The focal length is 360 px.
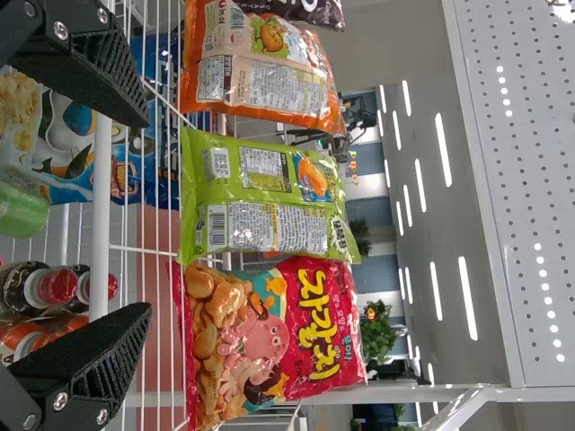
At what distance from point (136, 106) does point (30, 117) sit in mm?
432

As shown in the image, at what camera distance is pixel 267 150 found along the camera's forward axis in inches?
17.59

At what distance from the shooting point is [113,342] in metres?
0.126

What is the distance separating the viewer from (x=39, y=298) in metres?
0.387

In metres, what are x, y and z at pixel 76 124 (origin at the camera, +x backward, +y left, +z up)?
(-0.466, 0.285, 0.119)

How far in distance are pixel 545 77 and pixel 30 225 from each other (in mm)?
677

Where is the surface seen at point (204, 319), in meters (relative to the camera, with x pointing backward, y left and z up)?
(-0.369, 0.091, -0.111)

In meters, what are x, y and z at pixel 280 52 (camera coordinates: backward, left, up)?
(-0.448, 0.014, 0.205)

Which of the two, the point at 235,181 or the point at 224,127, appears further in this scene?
the point at 224,127

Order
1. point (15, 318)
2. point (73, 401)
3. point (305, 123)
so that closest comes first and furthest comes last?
1. point (73, 401)
2. point (15, 318)
3. point (305, 123)

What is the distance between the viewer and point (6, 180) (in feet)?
1.467

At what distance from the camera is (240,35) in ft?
1.386

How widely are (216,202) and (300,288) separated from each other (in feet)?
0.465

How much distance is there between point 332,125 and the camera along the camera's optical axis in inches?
19.94

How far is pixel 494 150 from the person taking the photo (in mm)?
437

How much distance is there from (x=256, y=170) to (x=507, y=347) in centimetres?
36.0

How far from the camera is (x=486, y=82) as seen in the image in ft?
1.500

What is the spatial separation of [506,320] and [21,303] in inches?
21.54

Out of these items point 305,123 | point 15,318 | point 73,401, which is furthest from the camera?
point 305,123

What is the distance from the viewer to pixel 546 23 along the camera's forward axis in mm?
450

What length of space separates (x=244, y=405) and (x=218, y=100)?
13.62 inches

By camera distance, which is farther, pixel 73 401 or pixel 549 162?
pixel 549 162
